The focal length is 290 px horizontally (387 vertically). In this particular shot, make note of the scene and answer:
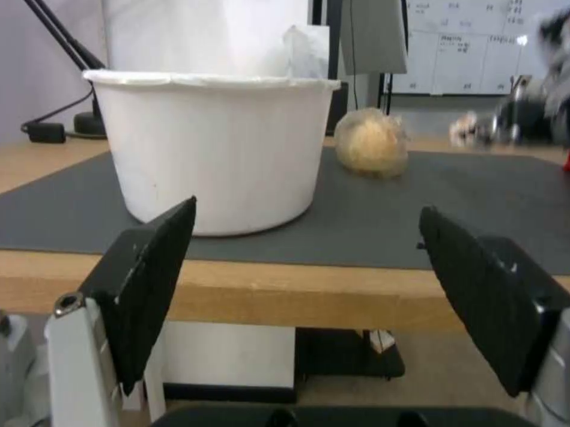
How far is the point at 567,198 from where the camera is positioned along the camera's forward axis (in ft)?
1.210

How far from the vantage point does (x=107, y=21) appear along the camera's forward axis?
78.2 centimetres

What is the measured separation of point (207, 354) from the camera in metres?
1.080

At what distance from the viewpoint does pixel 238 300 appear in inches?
7.14

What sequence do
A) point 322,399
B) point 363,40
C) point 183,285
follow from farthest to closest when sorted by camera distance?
point 363,40 → point 322,399 → point 183,285

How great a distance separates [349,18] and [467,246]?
6.356ft

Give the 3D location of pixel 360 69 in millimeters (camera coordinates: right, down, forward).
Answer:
(489, -704, 1897)

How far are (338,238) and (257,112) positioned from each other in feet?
0.329

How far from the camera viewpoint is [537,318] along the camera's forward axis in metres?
0.072

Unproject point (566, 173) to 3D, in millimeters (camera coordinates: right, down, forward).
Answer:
(474, -51, 486)

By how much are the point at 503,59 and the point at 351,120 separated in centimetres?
316.0

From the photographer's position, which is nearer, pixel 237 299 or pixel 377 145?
pixel 237 299

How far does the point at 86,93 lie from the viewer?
752 mm

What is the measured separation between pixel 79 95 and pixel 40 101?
0.280 ft

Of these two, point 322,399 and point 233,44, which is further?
point 322,399

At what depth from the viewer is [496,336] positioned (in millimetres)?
86

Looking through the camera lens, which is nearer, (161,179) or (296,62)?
(161,179)

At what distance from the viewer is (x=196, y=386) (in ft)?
3.652

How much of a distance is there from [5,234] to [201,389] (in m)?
1.033

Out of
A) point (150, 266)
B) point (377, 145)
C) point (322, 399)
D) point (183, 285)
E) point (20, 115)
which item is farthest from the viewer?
point (322, 399)

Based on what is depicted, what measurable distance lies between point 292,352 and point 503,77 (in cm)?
296.6

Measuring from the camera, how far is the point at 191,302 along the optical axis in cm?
18.0

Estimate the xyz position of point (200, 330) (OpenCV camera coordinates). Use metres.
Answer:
(-0.305, 0.318, 1.052)
